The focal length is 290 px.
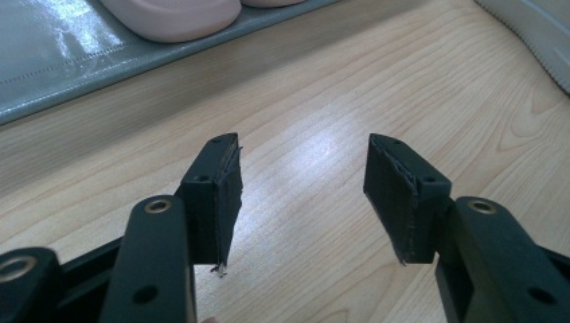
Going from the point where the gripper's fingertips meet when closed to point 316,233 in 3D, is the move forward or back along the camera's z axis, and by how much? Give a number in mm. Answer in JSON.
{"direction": "forward", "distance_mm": 58}

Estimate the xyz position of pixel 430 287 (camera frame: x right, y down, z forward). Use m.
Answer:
(0.083, 0.072, 0.166)

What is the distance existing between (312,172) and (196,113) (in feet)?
0.28

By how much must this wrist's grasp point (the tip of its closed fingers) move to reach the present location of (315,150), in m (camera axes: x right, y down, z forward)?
(0.011, -0.010, 0.087)

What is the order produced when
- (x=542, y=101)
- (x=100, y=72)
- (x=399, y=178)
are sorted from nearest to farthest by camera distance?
(x=399, y=178) < (x=100, y=72) < (x=542, y=101)

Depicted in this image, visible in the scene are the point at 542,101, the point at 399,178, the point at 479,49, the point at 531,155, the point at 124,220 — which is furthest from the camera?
the point at 479,49

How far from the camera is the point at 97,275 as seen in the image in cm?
6.8

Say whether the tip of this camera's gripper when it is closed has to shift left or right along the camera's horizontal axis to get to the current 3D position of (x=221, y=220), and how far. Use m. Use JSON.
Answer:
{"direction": "left", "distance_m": 0.028}

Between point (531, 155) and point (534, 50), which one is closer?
point (531, 155)

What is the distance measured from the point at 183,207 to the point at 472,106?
263 millimetres

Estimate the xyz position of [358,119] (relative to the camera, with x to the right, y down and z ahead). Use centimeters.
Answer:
(5.5, -3.2, 21.9)

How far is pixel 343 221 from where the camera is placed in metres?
0.18

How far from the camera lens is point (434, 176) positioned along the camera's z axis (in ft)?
0.26

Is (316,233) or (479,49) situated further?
(479,49)

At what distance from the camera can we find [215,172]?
8.2 centimetres

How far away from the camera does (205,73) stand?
0.701ft

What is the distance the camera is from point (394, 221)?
90 millimetres

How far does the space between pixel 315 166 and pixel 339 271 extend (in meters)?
0.07

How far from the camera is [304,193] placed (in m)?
0.18

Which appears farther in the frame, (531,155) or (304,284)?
(531,155)

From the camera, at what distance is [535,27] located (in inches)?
11.96

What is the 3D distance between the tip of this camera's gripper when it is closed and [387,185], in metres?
0.03

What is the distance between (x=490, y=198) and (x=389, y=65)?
134 mm

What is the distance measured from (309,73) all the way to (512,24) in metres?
0.26

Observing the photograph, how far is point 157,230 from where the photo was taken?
0.07m

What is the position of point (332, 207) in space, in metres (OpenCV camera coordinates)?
(0.029, 0.028, 0.179)

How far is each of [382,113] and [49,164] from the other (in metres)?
0.22
